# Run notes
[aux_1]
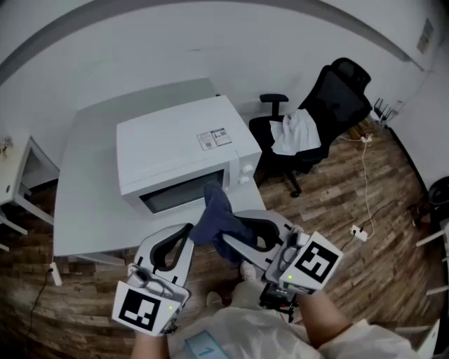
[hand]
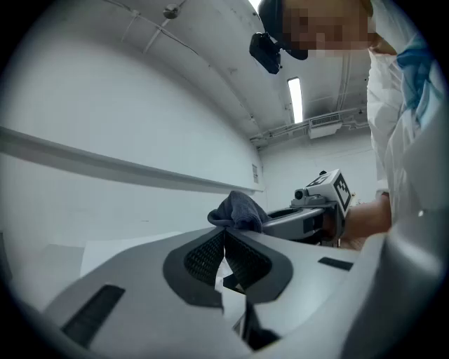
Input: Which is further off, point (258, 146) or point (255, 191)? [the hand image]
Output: point (258, 146)
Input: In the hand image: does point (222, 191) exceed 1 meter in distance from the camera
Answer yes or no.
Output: yes
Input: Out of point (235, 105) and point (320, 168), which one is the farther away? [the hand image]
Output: point (320, 168)
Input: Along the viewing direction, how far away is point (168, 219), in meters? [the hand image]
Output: 1.02
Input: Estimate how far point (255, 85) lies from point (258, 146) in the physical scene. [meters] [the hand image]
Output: 2.08
